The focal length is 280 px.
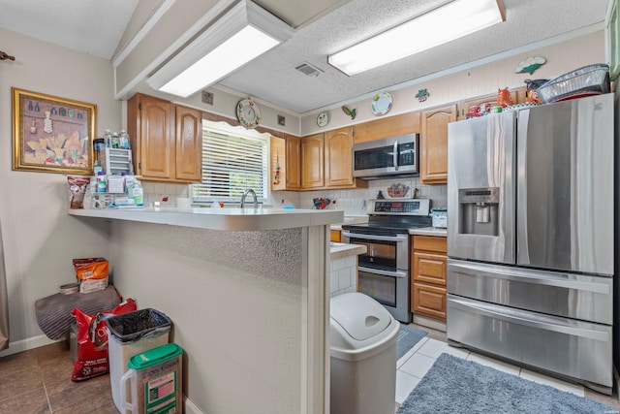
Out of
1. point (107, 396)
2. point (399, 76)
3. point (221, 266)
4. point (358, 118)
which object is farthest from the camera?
point (358, 118)

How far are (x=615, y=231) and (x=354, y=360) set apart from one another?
2.04 metres

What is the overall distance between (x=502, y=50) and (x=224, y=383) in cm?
336

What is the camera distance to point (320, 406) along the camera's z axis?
950 millimetres

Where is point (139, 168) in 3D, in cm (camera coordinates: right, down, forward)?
(-159, -36, 259)

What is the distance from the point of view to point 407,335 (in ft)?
8.45

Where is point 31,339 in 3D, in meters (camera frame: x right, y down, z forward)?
(-2.28, 1.09, 2.27)

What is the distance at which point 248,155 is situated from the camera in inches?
153

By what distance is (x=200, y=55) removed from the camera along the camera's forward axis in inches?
75.7

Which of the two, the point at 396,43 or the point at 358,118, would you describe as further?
the point at 358,118

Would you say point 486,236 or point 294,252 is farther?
point 486,236

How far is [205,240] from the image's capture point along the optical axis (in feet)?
4.62

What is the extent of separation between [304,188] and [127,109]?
2385 mm

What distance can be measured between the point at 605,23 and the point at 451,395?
9.70 feet

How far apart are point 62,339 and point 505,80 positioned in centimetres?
453

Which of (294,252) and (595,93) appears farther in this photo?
(595,93)

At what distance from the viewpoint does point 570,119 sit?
6.11 feet

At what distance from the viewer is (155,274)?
6.18ft

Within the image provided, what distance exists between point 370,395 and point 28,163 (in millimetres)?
2970

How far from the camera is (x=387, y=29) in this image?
2.12m

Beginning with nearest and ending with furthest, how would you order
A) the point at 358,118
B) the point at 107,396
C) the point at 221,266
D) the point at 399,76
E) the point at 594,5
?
the point at 221,266 < the point at 107,396 < the point at 594,5 < the point at 399,76 < the point at 358,118

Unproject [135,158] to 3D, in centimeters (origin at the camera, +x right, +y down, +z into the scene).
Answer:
(-164, -46, 261)

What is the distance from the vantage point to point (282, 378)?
1025mm
